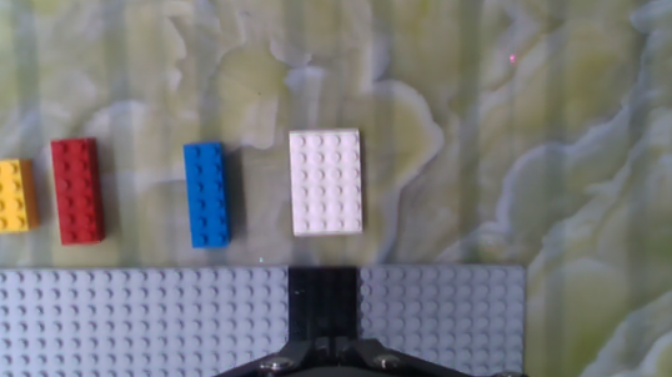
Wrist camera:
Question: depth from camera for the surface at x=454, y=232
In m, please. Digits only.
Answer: 0.267

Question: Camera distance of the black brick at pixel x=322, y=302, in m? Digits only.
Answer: 0.265

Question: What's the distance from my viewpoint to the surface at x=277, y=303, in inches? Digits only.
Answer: 10.5

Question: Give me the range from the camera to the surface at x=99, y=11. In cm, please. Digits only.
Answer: 25.4

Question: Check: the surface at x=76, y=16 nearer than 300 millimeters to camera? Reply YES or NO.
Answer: YES.

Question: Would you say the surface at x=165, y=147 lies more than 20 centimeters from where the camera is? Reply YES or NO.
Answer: YES.

